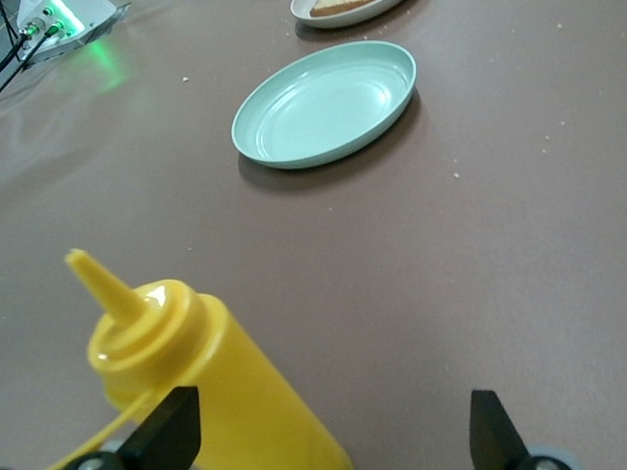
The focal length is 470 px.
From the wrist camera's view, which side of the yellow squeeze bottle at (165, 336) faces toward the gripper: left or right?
right

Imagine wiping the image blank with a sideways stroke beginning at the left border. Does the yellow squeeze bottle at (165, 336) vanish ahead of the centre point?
yes

